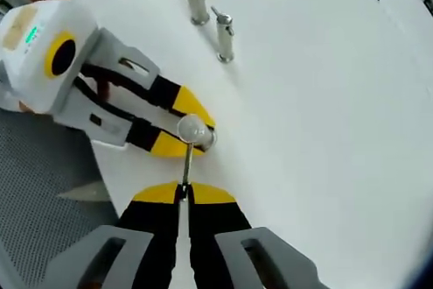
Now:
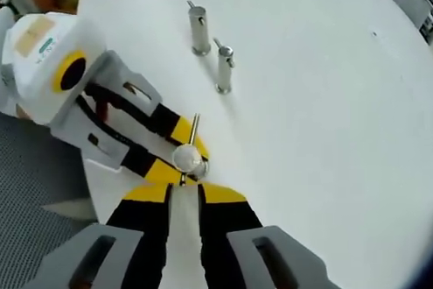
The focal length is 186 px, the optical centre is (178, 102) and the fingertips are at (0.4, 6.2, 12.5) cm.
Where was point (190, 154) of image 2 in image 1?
[194, 124]
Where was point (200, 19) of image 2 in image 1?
out of view
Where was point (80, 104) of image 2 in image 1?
[79, 86]
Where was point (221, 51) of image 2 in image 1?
[220, 19]
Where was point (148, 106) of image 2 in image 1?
[146, 79]
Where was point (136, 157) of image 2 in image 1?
[140, 131]
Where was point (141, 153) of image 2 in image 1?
[144, 127]
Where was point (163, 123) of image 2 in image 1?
[163, 96]
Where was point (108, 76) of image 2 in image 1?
[102, 54]
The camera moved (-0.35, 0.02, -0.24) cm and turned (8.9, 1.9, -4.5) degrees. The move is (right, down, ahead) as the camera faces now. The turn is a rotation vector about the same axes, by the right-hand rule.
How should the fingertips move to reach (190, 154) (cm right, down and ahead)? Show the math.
In image 1: (194, 124)
Lens distortion: small
Corrected for the turn = (194, 124) rotated by (-8.9, -1.9, 4.5) degrees = (185, 155)
Parallax in x = 185 - 190 = -5 px, too small to triangulate
Estimated depth ≈ 11.8 cm
Right of the camera = (x - centre x) * depth / focal length = (190 - 178) * 11.8 / 186 = 0.8 cm
Down from the camera = (y - centre y) * depth / focal length = (154 - 102) * 11.8 / 186 = 3.3 cm
Offset = (right, down, depth) - fingertips = (0.8, 3.3, 11.8) - (0.4, 6.2, 12.5) = (0.4, -2.9, -0.7) cm
Between the fingers? no
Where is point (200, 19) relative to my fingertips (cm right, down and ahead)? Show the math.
In image 1: out of view, so can't triangulate
Estimated depth ≈ 18.0 cm
Right of the camera ≈ 2.4 cm
Down from the camera ≈ -8.6 cm
Offset = (right, down, depth) - fingertips = (2.4, -8.6, 18.0) - (0.4, 6.2, 12.5) = (2.0, -14.8, 5.5) cm
Between the fingers? no
